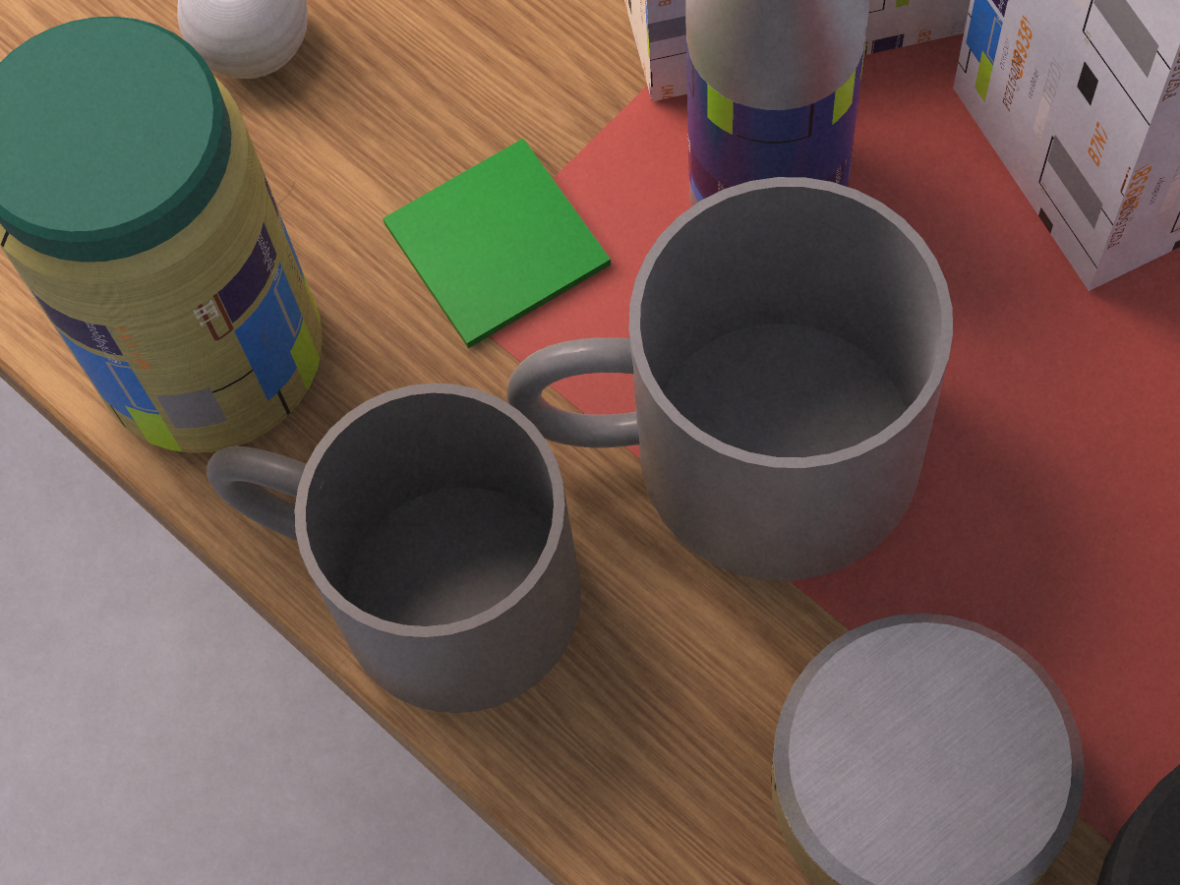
- what is distance between the mug @ 771,371 and the tile @ 497,242
Use mm. Roughly is fine.
- From the mug @ 771,371 to the tile @ 497,242 it is 99 millimetres.
- closest to cam between the surface at 332,234 and the surface at 717,446?
- Between the surface at 332,234 and the surface at 717,446, the lens is nearest to the surface at 717,446.
- Given the surface at 183,145 and the tile @ 497,242, return the one closer to the camera.
- Of the two, the surface at 183,145 and the tile @ 497,242, the one nearest the camera is the surface at 183,145.
- Give me the depth of the surface at 686,308. Use mm. Roughly is fine.
- Seen from the camera, the surface at 686,308 lies at a depth of 628 millimetres.
